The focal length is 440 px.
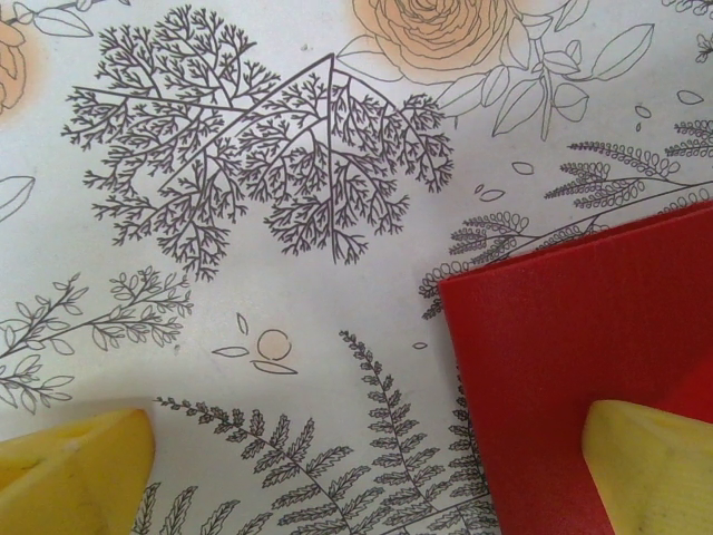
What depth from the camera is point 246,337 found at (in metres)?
0.10

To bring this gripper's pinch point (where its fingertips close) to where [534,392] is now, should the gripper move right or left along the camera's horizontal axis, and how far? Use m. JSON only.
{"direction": "right", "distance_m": 0.036}

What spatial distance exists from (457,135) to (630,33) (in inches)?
2.04

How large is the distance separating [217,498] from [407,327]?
58mm

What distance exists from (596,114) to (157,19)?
0.11m

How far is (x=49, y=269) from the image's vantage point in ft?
0.31

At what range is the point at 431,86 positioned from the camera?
0.335 feet

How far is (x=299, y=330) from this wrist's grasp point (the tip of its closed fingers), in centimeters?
2.6

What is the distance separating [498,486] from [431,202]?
2.63 inches

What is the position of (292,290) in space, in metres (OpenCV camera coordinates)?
(-0.015, 0.005, 0.099)

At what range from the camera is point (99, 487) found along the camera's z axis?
0.08m

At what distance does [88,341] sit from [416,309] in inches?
2.89

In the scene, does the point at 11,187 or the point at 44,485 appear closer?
the point at 44,485

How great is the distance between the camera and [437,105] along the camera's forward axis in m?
0.10

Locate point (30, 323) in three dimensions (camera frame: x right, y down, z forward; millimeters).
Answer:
(-72, 12, 93)

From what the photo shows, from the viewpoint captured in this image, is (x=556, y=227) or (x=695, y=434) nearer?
(x=695, y=434)

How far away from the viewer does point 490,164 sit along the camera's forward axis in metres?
0.10

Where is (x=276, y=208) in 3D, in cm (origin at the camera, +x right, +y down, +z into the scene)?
(-1.9, -1.3, 9.9)

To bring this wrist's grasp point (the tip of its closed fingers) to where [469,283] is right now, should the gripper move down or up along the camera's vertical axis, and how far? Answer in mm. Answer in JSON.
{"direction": "up", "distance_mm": 31}

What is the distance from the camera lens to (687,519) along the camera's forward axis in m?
0.07

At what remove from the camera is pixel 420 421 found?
10.2 cm

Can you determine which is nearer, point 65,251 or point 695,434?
point 695,434

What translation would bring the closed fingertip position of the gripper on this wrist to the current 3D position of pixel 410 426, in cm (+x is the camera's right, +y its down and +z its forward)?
(1.0, 0.3, 0.8)

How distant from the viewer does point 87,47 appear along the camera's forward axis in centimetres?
9.5

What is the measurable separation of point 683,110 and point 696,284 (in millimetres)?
46
